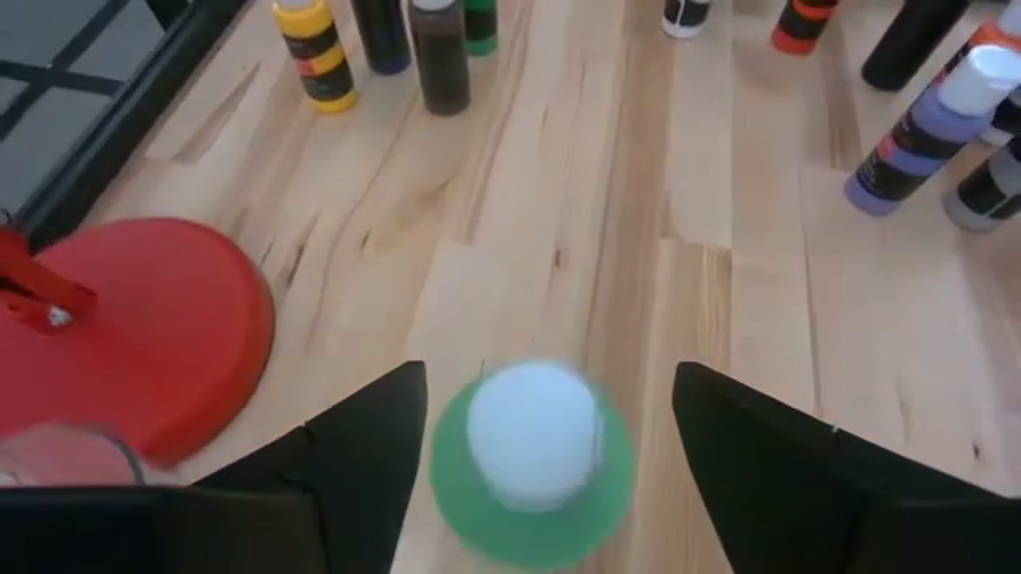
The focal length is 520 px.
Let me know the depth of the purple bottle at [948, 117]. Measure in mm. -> 261
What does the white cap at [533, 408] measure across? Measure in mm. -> 26
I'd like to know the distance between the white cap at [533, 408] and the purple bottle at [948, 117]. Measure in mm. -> 293
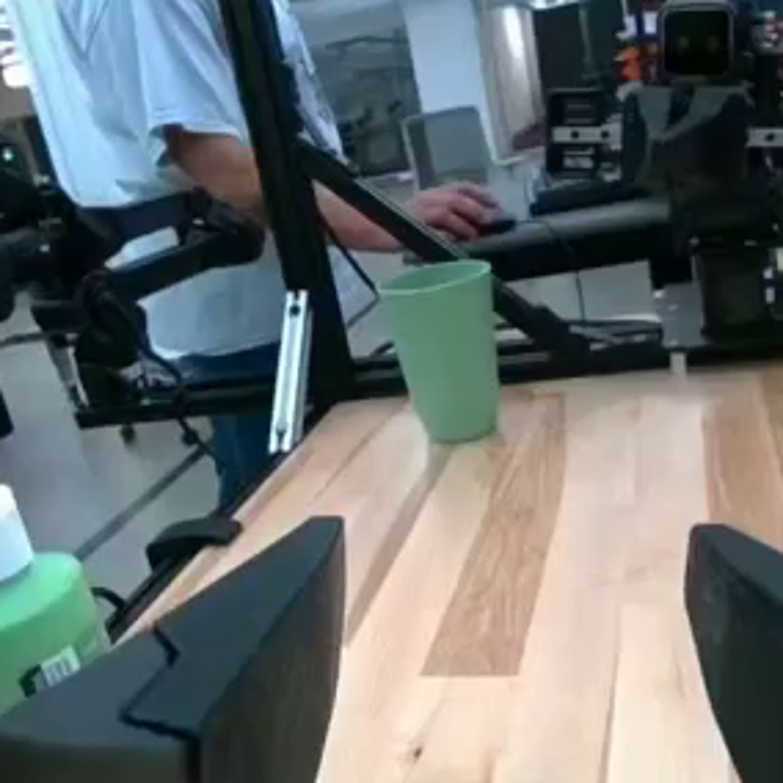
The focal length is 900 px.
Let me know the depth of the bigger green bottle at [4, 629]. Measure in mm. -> 245
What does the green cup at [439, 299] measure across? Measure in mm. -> 71
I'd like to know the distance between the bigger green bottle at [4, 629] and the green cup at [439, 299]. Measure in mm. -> 429
